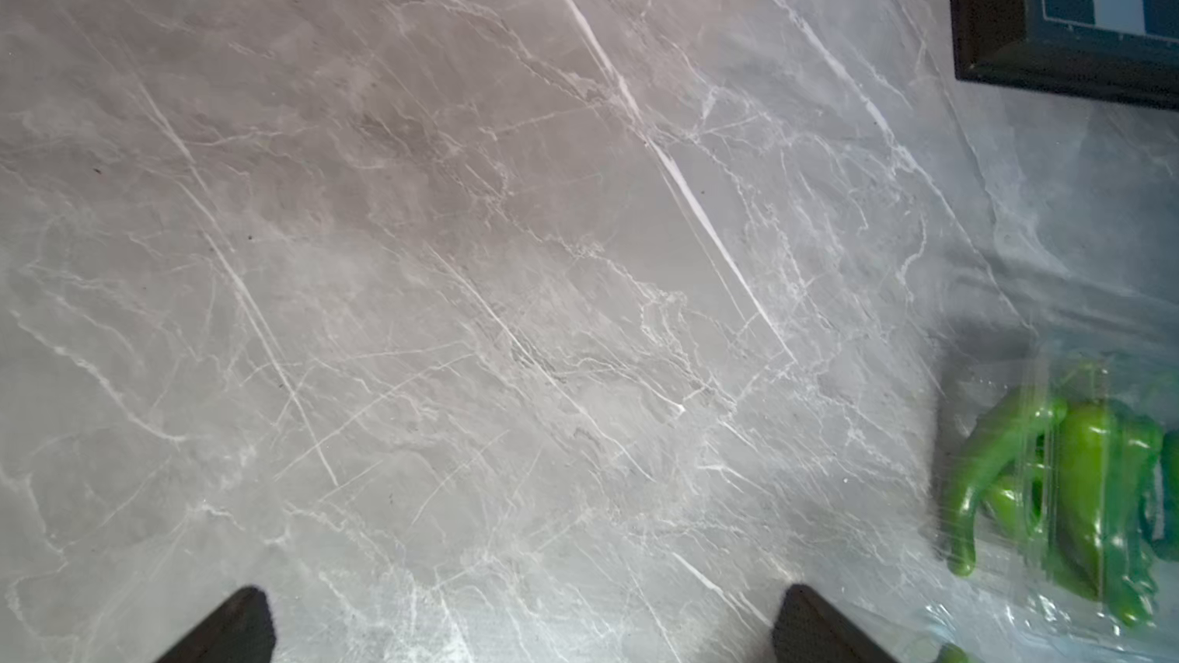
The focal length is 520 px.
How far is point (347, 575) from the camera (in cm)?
22.9
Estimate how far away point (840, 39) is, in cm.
30.3
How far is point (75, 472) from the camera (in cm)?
21.3
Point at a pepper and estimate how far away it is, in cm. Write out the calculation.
Pixel: (1028, 410)
Edges: (949, 540), (1038, 390)
Size in pixels = √((1038 - 949)² + (540 - 390)²) = 174 px
Physical size ≈ 8.5 cm
Depth = focal length × physical size / size in pixels = 520 × 8.5 / 174 = 25.4 cm
